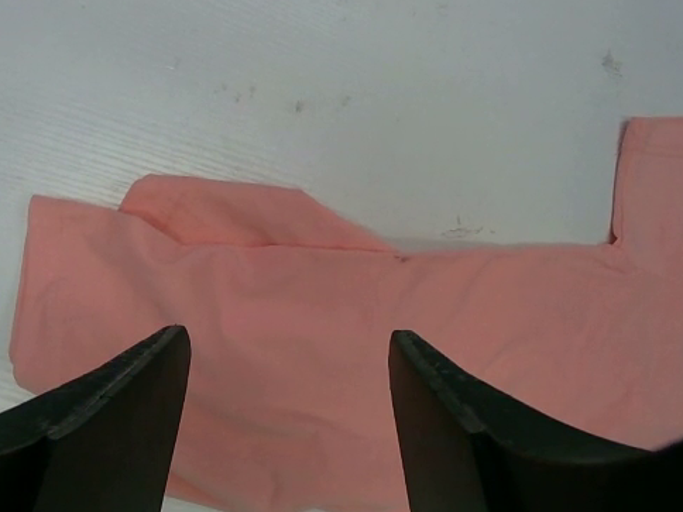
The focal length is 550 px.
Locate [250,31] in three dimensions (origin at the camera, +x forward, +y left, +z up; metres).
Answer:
(0.329, 0.054, 0.134)

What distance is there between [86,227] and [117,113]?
0.067 metres

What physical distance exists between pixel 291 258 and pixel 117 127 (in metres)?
0.124

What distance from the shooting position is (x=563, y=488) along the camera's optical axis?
0.055m

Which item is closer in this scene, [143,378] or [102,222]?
[143,378]

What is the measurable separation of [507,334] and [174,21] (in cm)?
28.3

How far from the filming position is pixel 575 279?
384mm

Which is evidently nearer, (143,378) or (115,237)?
(143,378)

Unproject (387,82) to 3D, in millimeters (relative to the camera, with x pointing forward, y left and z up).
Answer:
(353, -29, 109)

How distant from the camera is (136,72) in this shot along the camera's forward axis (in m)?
0.309

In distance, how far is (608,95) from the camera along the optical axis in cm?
40.1

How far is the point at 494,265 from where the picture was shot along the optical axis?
14.51 inches

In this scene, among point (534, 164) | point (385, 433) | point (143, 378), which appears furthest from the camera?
point (534, 164)

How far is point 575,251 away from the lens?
38.6 centimetres

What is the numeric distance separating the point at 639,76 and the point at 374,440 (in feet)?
1.044

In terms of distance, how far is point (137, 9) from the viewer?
311mm

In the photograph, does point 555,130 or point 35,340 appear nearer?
point 35,340

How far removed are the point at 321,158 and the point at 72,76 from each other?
0.485 feet

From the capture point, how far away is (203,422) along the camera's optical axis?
305mm

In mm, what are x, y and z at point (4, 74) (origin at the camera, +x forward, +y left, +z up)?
(290, 183, 99)

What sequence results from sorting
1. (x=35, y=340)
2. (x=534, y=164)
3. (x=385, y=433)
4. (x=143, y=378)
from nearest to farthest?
(x=143, y=378)
(x=35, y=340)
(x=385, y=433)
(x=534, y=164)

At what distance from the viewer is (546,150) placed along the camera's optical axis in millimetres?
385

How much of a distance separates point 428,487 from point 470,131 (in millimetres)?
298
